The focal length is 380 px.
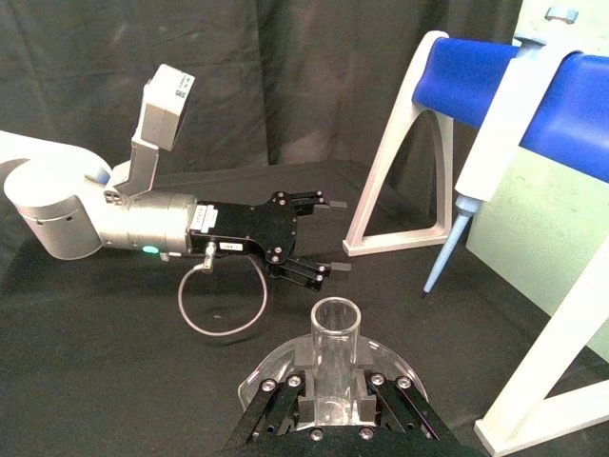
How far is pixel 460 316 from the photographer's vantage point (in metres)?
0.42

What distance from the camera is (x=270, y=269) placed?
1.107ft

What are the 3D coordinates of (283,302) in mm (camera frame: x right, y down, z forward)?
(-23, 82, 423)

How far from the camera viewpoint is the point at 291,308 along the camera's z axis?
415 mm

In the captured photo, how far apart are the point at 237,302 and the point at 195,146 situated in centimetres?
40.7

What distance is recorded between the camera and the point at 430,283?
13.52 inches

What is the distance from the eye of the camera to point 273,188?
0.69 m

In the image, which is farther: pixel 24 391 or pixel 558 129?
pixel 24 391

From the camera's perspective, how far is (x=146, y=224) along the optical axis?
0.33m

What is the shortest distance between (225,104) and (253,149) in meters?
0.10

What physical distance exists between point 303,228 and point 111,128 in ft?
1.32

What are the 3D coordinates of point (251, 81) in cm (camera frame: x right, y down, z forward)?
(-9.5, -26.9, 67.9)

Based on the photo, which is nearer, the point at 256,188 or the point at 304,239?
the point at 304,239

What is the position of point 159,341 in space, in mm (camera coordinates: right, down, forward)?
(-143, 111, 370)

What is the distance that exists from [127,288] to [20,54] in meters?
0.45

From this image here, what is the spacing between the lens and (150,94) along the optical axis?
0.23m

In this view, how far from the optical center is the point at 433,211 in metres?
0.87

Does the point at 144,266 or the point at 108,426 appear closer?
the point at 108,426

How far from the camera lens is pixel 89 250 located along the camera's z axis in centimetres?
35.1

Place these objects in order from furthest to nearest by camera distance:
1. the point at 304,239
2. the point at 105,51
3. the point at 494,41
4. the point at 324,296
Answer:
the point at 494,41
the point at 105,51
the point at 304,239
the point at 324,296

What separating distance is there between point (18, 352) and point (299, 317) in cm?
27.2

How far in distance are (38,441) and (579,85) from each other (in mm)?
467

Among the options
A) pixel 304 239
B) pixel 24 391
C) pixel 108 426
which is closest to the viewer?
pixel 108 426
